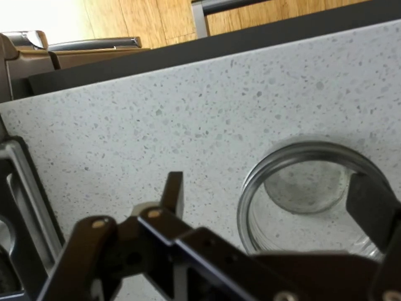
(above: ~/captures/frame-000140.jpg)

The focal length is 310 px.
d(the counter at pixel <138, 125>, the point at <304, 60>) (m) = 0.134
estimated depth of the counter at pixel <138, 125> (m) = 0.250
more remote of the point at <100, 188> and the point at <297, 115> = point at <100, 188>
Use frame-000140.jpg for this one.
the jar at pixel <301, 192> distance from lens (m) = 0.239
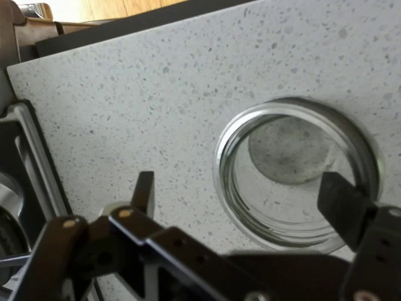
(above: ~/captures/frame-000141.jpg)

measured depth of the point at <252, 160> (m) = 0.241
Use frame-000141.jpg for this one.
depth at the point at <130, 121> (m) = 0.253
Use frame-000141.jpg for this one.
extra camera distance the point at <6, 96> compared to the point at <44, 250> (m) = 0.170
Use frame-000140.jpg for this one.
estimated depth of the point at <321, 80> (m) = 0.209
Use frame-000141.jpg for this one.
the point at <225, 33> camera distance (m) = 0.214
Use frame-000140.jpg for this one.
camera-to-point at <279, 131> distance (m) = 0.226
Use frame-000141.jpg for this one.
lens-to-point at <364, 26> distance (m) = 0.197
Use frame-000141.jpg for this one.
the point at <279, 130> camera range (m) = 0.228
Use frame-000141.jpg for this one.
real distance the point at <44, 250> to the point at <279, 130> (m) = 0.178
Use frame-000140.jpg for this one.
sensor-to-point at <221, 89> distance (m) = 0.225
